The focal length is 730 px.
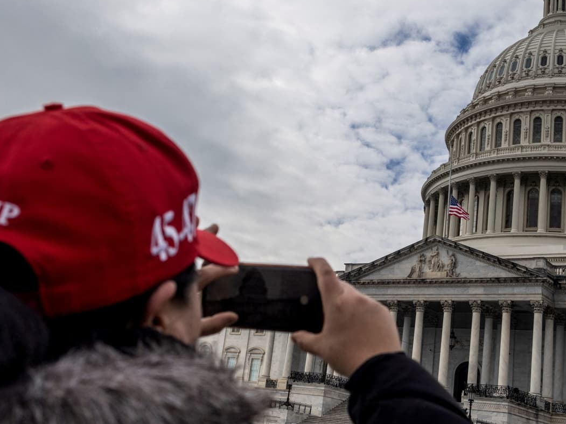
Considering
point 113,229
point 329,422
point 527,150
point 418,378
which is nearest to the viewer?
point 113,229

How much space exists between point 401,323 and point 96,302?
57828 millimetres

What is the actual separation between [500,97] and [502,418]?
37.3 meters

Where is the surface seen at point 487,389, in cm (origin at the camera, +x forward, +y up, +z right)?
(4649, -1126, 1293)

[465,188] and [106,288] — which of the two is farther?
[465,188]

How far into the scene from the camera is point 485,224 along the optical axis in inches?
2622

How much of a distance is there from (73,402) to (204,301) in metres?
1.01

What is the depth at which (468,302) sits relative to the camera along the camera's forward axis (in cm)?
5148

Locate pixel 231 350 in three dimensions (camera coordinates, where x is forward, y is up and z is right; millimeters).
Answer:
(66522, -12575, -4651)

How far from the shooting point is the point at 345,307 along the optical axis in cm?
217

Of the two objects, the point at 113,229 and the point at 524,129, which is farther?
the point at 524,129

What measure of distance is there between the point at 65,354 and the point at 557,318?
178 ft

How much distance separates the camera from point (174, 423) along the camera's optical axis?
4.75 feet

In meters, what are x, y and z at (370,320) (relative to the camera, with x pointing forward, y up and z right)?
(2.13, -0.31, 0.25)

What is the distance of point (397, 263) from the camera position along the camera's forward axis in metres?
55.2

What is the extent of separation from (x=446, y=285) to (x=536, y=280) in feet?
20.6

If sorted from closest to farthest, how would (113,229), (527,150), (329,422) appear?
(113,229) < (329,422) < (527,150)

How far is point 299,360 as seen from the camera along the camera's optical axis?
6289cm

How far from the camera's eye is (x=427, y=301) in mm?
52848

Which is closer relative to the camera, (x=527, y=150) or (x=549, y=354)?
(x=549, y=354)

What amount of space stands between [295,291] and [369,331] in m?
0.28

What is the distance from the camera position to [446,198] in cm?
7212

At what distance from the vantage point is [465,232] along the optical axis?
69028 mm
